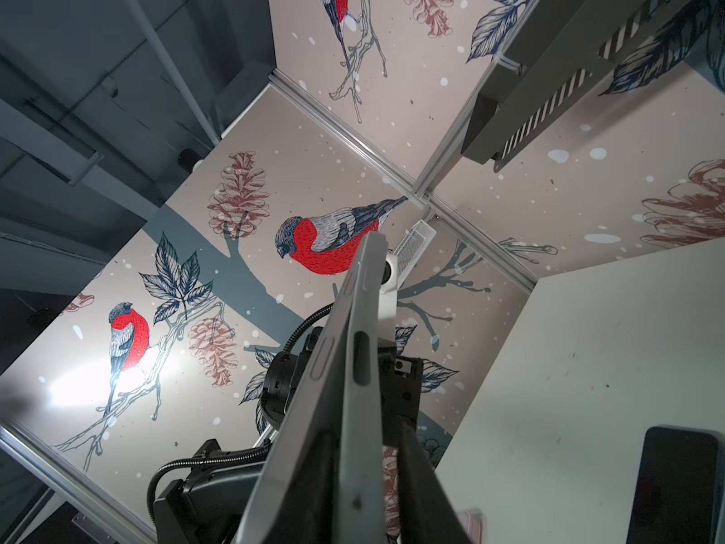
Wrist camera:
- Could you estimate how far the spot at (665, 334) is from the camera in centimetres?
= 44.2
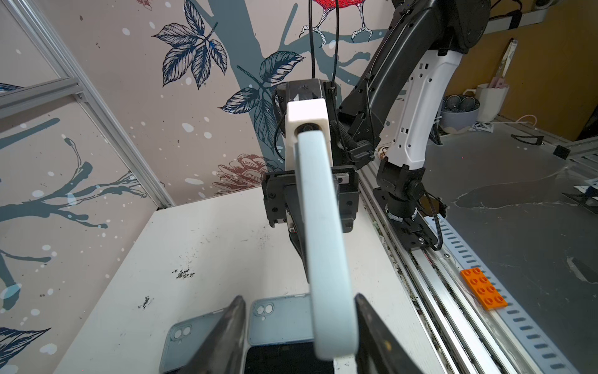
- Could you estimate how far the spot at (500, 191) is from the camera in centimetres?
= 51.5
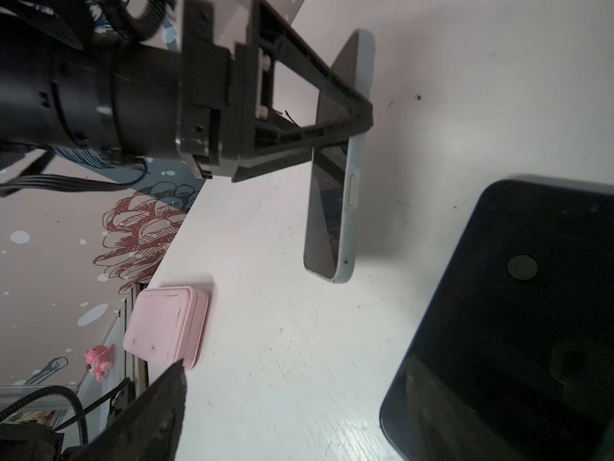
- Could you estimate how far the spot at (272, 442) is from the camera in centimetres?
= 19.9
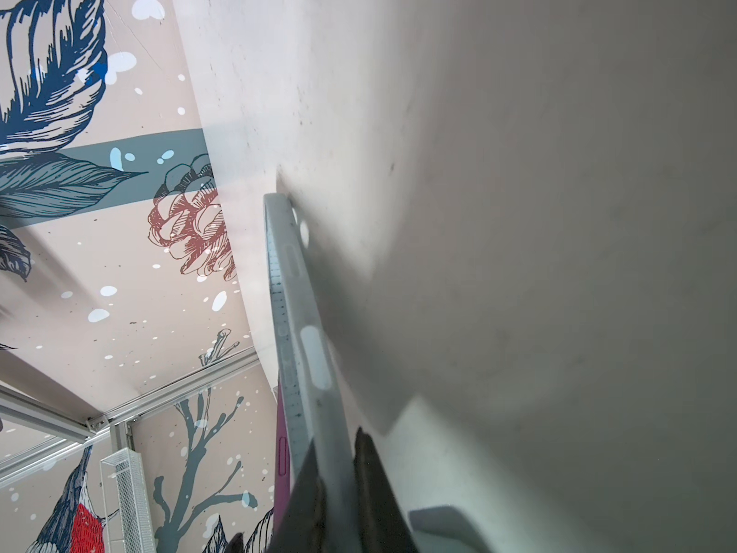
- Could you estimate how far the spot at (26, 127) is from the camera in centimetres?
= 27.8
